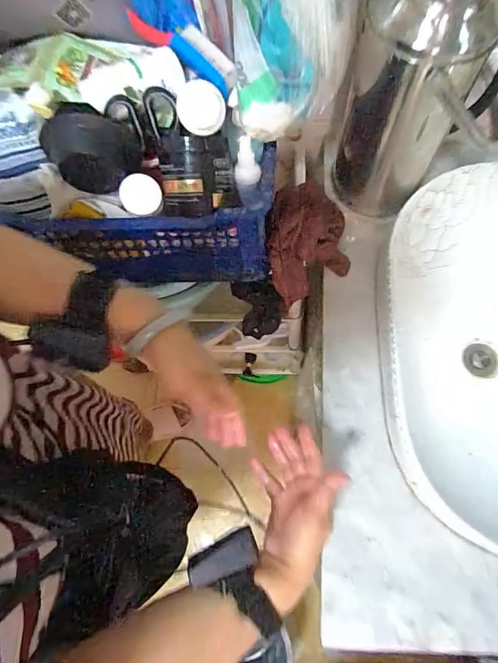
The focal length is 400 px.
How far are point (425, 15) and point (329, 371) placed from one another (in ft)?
1.449

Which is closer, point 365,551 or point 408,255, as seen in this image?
point 365,551

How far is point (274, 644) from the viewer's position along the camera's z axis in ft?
3.536

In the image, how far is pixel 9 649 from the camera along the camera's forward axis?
287 mm

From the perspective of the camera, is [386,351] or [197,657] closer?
[197,657]

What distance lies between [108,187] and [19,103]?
0.119 m

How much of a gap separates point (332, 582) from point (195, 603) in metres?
0.182

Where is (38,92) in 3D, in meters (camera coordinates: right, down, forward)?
(-0.228, -0.263, 0.474)

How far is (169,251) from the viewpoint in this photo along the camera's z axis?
1.882 feet

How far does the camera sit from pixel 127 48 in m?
0.533

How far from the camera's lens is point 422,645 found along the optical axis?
19.16 inches

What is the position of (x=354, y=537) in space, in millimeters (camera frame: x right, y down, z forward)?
(146, 279, 528)

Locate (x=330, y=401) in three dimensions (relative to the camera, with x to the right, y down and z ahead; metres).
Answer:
(0.128, 0.106, 0.595)

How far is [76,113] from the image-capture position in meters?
0.447

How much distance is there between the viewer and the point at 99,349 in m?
0.383

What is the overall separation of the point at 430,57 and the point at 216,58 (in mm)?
239

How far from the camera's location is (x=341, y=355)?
614 millimetres

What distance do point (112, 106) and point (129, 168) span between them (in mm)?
65

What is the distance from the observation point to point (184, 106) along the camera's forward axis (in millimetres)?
485

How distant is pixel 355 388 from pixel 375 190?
32.0 centimetres

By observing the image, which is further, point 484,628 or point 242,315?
point 242,315

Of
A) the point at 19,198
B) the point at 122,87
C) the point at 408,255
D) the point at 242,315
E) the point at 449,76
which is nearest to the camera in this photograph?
the point at 449,76

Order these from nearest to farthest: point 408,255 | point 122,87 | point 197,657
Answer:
point 197,657 < point 122,87 < point 408,255
